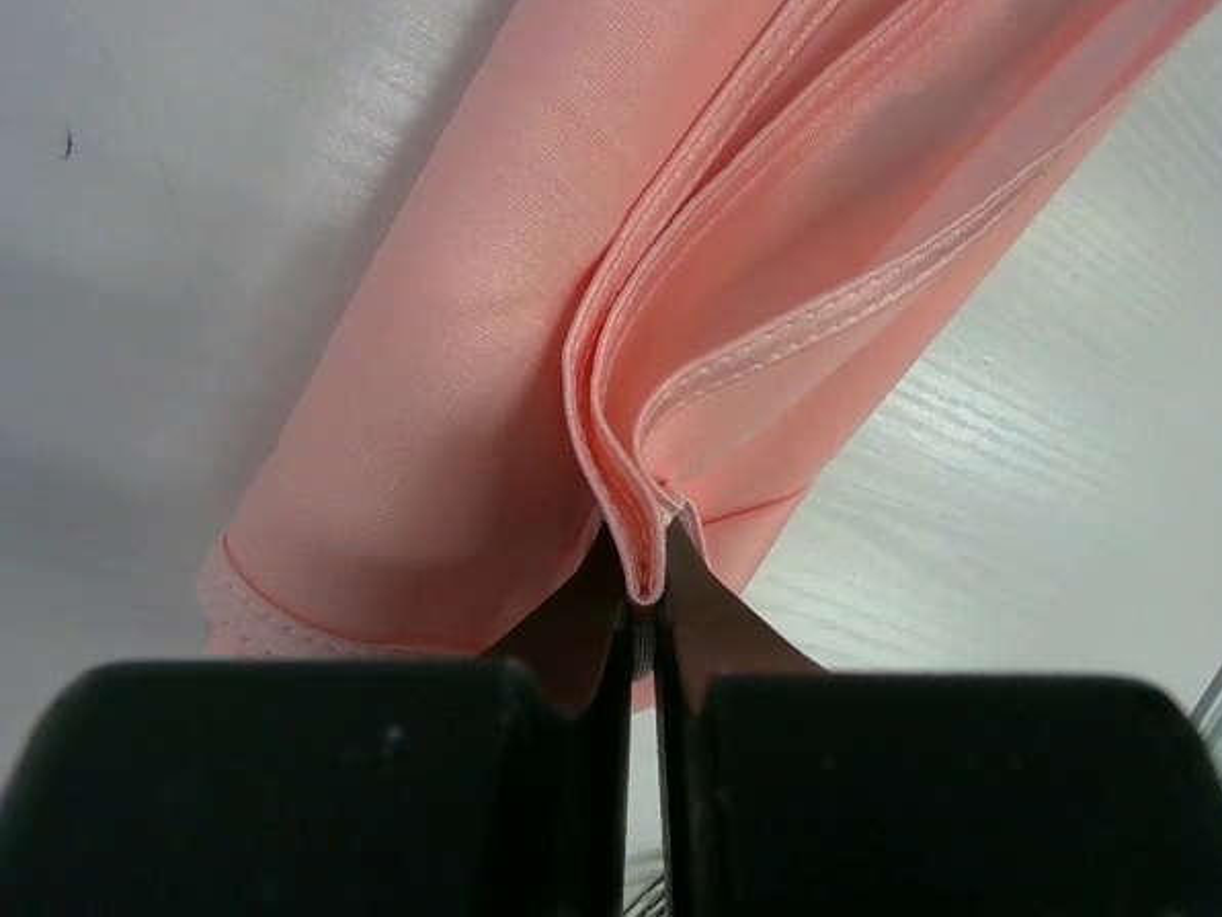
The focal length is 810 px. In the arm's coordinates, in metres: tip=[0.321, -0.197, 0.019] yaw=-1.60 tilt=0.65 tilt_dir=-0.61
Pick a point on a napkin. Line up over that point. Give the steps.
Napkin: pixel (472, 343)
Spot straight below the gripper: (622, 508)
Offset right in the image ~ -0.028 m
Offset up in the image ~ 0.037 m
Image right, in the arm's axes = (cos(yaw), sin(yaw)) = (cos(-1.60), sin(-1.60)) = (-0.029, -1.000)
Image up, in the arm's axes = (-sin(yaw), cos(yaw)) = (1.000, -0.029)
Move = offset right * image right + offset up * image up = -0.028 * (-0.029, -1.000) + 0.037 * (1.000, -0.029) = (0.038, 0.027) m
New position = tip + move = (0.321, -0.197) + (0.038, 0.027) = (0.359, -0.170) m
Distance to move = sqrt(0.038**2 + 0.027**2) = 0.047 m
Lined up before moving (within 0.02 m)? 0.047 >= 0.02, so no
